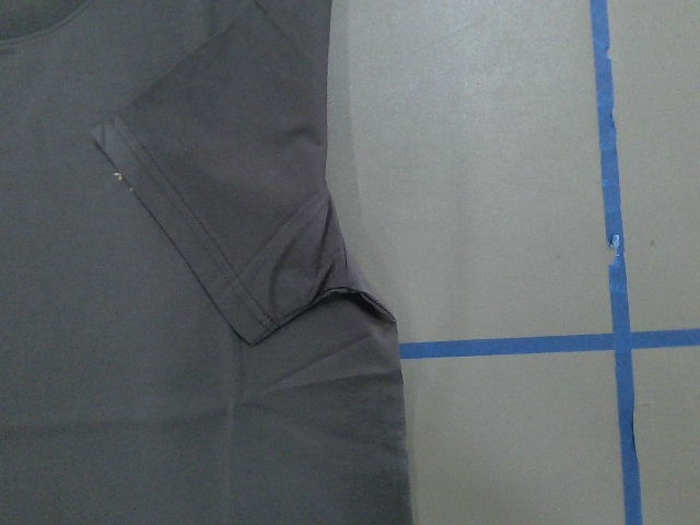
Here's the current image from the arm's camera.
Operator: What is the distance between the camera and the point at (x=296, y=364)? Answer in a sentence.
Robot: Measured from the camera, the point at (x=296, y=364) is 313 mm away.
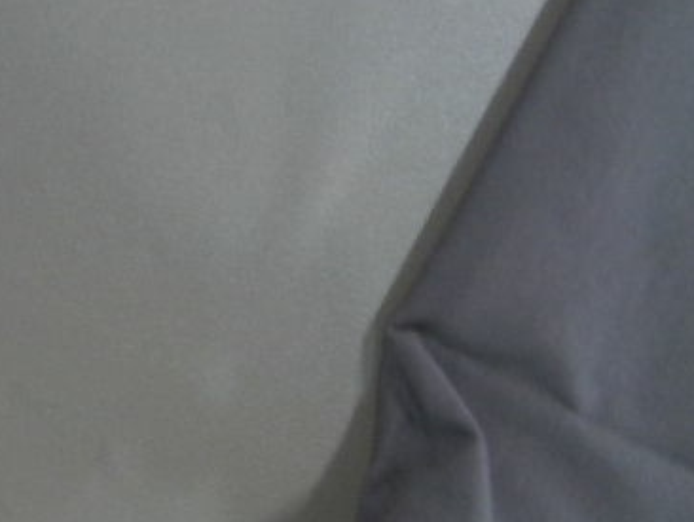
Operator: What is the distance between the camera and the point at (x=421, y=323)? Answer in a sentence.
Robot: Measured from the camera, the point at (x=421, y=323) is 188 mm away.
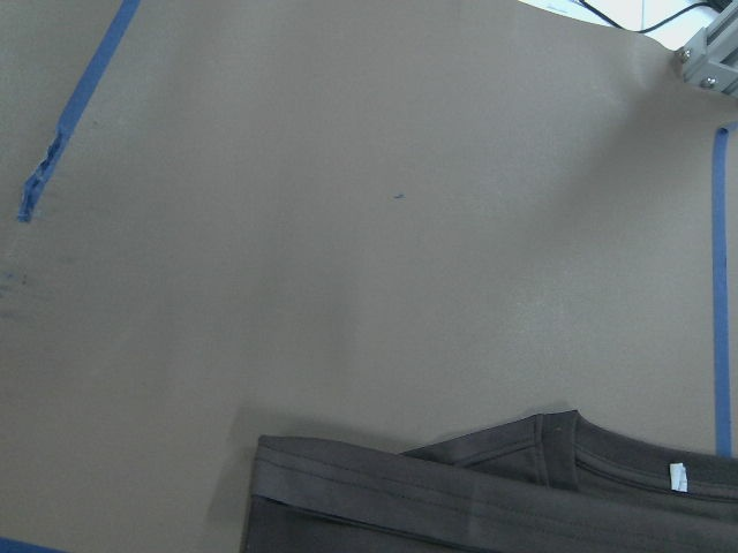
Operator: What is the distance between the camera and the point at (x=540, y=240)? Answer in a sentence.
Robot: Measured from the camera, the point at (x=540, y=240) is 325 mm away.
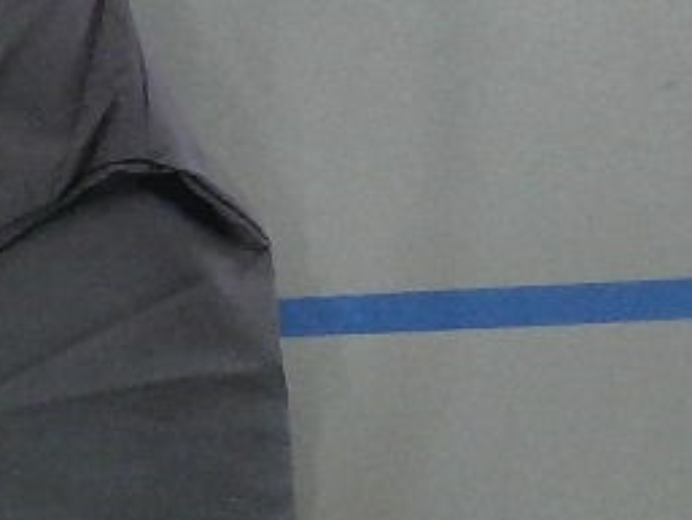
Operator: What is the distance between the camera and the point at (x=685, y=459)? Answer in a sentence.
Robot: Measured from the camera, the point at (x=685, y=459) is 323 mm away.
